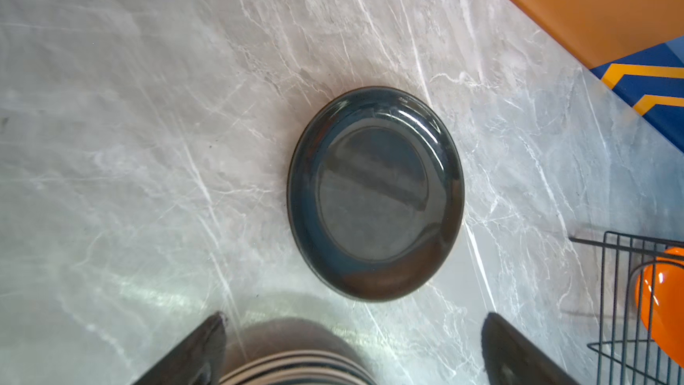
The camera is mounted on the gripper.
Counting only the direction the gripper points, the black plate at (376, 183) is ahead of the jaw tips by 5.1 in.
Compared with the jaws, the black plate at (376, 183) is off to the right.
